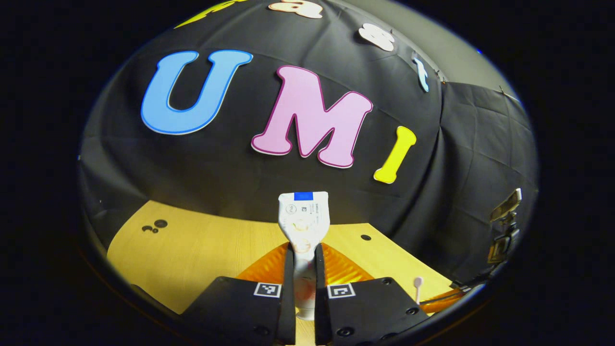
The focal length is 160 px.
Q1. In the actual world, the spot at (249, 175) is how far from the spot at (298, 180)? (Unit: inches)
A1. 6.5

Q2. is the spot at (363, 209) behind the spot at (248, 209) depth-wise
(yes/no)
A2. Yes.

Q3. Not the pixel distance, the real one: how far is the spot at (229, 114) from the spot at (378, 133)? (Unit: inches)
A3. 20.3

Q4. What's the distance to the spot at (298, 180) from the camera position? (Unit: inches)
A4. 20.4

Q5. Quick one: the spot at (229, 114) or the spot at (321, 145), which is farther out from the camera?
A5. spot at (321, 145)

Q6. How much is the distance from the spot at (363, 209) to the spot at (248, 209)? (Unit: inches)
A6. 20.9

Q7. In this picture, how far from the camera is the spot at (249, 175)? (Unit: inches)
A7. 18.0

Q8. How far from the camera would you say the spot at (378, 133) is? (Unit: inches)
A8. 20.7

